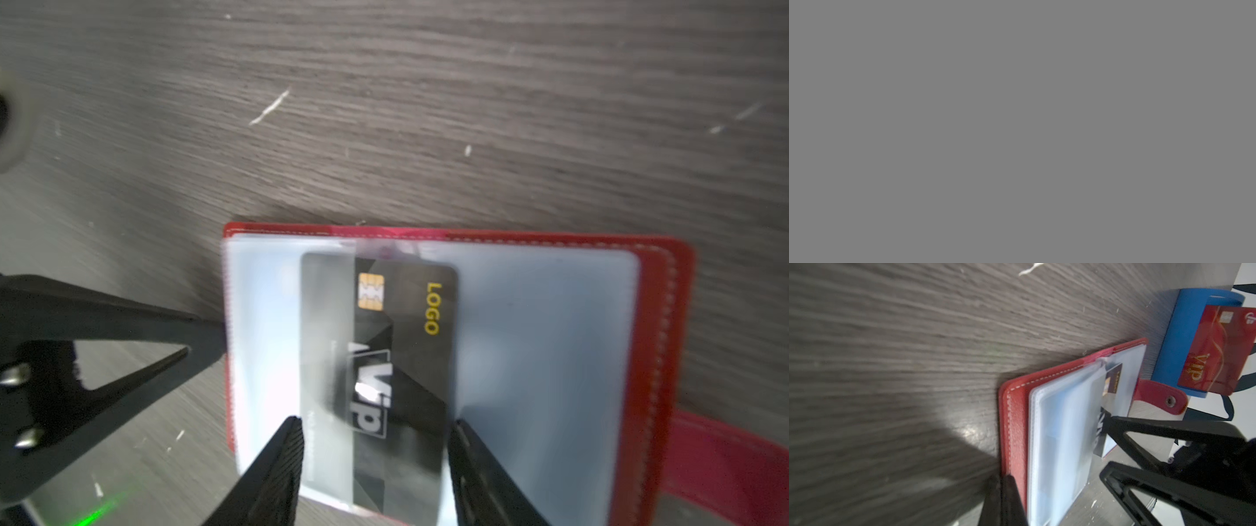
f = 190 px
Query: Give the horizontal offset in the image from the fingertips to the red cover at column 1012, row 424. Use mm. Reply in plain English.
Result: Compared with the fingertips, the red cover at column 1012, row 424 sits off to the side by 7 millimeters to the right.
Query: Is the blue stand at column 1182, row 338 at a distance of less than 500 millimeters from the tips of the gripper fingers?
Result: yes
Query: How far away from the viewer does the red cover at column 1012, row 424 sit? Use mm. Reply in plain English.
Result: As far as I can tell, the red cover at column 1012, row 424 is 83 millimeters from the camera.
